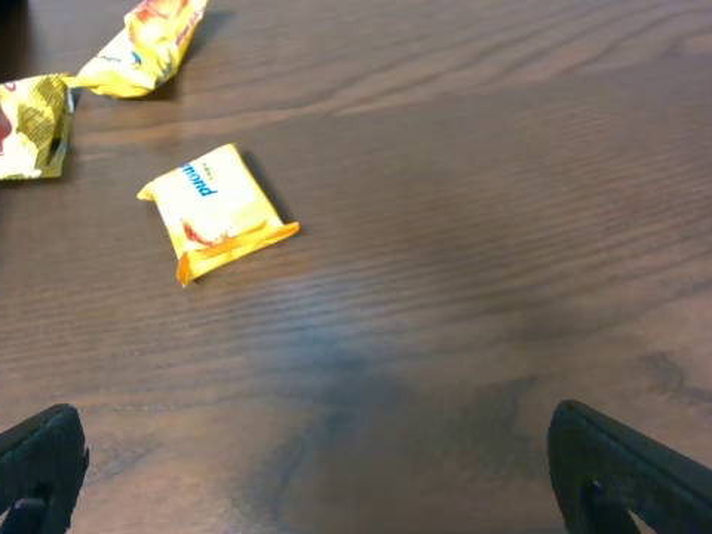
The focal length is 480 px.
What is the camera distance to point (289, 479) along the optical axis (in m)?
0.18

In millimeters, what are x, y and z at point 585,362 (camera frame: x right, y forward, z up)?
(94, 208, -40)

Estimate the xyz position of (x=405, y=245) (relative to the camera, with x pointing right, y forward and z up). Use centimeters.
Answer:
(2.4, 24.2, 1.1)

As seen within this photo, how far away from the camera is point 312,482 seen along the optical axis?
182 millimetres

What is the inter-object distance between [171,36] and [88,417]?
0.796 ft

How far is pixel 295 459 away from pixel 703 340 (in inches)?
6.90

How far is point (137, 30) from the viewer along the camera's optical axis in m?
0.30

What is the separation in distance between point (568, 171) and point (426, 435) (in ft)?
0.53

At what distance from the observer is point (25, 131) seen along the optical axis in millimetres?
250

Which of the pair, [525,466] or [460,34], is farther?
[460,34]

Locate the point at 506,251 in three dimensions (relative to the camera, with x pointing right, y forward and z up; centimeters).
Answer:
(7.2, 23.9, 0.7)

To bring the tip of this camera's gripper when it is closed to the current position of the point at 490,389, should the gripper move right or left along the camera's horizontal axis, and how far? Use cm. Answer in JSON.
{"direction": "right", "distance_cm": 6.4}

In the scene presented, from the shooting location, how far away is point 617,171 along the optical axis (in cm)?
26.6

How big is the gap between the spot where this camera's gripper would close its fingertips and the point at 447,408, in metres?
0.12

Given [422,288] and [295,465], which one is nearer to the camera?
[295,465]

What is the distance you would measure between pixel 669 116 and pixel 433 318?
19.2 centimetres

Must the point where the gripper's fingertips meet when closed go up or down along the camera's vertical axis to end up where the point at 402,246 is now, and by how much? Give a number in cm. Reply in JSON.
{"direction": "up", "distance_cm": 4.4}

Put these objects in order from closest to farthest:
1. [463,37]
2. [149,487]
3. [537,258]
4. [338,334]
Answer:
[149,487], [338,334], [537,258], [463,37]

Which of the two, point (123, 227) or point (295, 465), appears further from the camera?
point (123, 227)

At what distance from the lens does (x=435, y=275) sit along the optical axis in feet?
0.76

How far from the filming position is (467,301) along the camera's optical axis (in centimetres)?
22.4

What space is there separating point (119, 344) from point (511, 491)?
17.5 centimetres

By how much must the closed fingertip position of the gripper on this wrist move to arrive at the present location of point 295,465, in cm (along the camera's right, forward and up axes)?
(-1.4, 9.1, -4.3)

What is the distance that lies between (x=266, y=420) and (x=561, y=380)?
0.12m

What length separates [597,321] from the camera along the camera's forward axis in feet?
0.72

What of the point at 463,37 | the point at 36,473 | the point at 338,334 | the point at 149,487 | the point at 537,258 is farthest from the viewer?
the point at 463,37

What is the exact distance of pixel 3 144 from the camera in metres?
0.24
